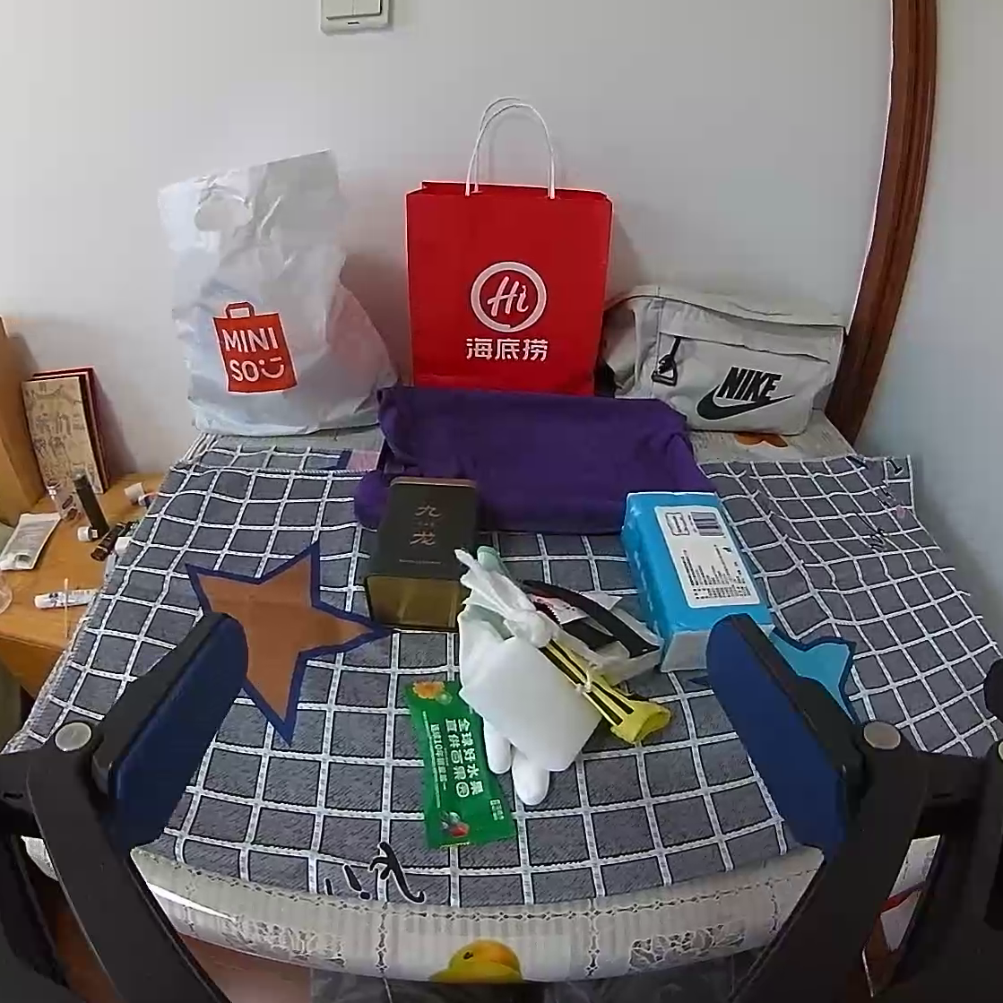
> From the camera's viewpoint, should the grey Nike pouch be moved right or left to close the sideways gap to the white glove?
left
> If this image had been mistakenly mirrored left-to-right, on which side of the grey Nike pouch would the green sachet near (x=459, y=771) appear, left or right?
right
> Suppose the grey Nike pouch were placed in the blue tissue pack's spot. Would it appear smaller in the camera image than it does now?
no
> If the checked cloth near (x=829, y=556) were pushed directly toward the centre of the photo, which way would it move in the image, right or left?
left
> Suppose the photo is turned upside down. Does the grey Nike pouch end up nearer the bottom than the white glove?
yes
